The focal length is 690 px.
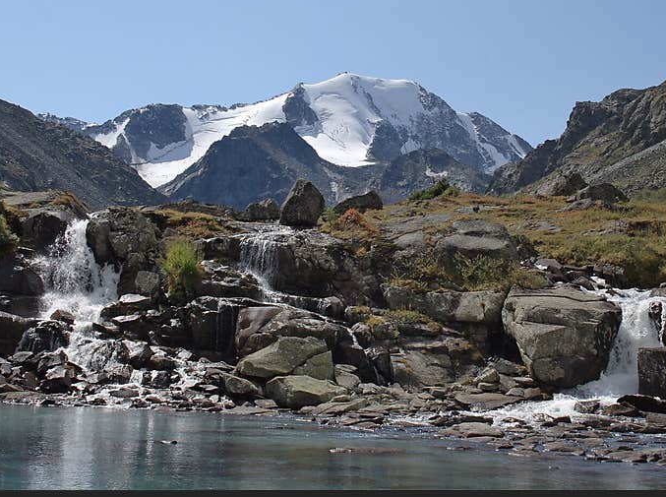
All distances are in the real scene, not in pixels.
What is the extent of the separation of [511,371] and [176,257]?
18.5 m

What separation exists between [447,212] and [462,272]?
23.6 meters

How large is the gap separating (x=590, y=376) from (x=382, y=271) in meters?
14.8

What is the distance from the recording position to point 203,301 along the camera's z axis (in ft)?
117

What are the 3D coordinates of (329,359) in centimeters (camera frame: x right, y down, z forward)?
(-17, 494, 3099)

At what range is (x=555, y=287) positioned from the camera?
120 feet

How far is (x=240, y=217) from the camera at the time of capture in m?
63.2

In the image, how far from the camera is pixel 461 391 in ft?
97.8

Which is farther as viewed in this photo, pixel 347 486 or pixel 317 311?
pixel 317 311

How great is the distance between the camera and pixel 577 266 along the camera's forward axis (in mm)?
44037

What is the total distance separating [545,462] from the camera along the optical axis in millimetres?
17233

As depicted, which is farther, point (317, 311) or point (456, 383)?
point (317, 311)

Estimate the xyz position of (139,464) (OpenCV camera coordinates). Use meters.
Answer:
(-4.35, 4.84, 15.84)

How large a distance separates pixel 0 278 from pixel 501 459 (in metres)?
30.5

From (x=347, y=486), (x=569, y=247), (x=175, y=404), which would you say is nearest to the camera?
(x=347, y=486)

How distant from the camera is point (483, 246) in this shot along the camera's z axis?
4057cm

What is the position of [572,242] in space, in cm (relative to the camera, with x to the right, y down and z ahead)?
(1690, -41, 4870)

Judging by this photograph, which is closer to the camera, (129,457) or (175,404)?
(129,457)

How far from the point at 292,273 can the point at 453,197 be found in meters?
36.2

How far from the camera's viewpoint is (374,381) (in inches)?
1262

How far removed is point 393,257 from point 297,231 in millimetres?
8107

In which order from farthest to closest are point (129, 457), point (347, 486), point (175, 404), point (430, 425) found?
point (175, 404) > point (430, 425) > point (129, 457) > point (347, 486)

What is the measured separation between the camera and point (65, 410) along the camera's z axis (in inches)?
1019
